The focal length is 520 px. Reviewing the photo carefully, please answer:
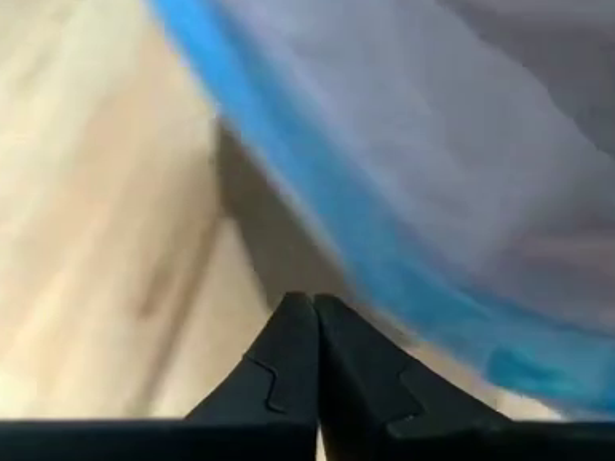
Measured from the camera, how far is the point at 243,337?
0.252 m

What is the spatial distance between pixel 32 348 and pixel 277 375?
0.639ft

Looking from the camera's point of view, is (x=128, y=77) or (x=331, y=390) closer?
(x=331, y=390)

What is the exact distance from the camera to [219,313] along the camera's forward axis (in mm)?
253

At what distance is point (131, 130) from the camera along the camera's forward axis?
277 millimetres

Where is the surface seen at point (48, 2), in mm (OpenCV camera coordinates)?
(-152, -134, 292)

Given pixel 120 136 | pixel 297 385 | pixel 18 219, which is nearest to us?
pixel 297 385

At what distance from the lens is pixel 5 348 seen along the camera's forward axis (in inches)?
8.53

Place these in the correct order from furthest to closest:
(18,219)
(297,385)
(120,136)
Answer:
(120,136) → (18,219) → (297,385)

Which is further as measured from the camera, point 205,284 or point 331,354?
point 205,284

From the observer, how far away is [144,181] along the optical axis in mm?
268

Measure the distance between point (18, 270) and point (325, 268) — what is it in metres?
0.152

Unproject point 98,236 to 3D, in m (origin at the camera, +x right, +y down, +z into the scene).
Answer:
(-0.103, 0.003, 0.248)

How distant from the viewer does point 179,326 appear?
244 mm

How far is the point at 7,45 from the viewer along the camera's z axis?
27.3 cm

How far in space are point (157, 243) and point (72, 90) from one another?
10.1 centimetres

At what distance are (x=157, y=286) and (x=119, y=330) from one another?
0.091ft

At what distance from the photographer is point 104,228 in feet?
0.824

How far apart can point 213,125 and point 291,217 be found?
0.070 m

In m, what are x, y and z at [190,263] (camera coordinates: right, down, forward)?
(-0.059, 0.017, 0.258)

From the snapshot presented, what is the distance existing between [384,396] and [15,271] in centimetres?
22.0

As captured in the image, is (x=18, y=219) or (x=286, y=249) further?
(x=286, y=249)

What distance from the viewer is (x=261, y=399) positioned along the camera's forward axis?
2.44 inches
